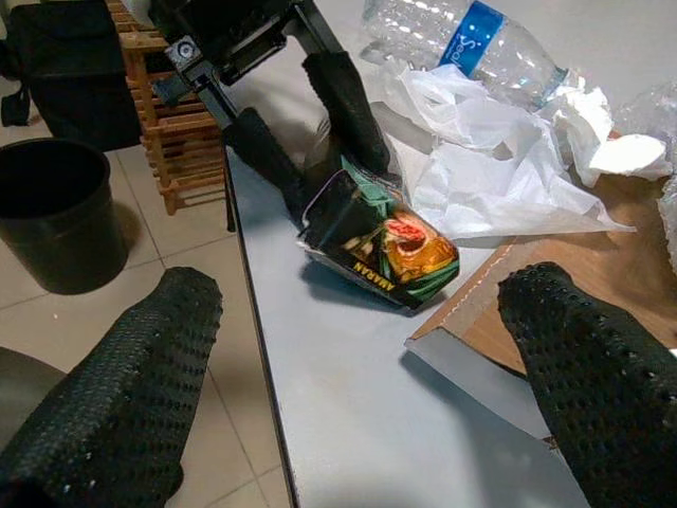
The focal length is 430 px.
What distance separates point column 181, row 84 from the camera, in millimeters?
Around 186 mm

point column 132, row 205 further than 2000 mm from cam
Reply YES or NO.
NO

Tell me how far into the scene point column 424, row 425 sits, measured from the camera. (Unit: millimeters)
Around 126 mm

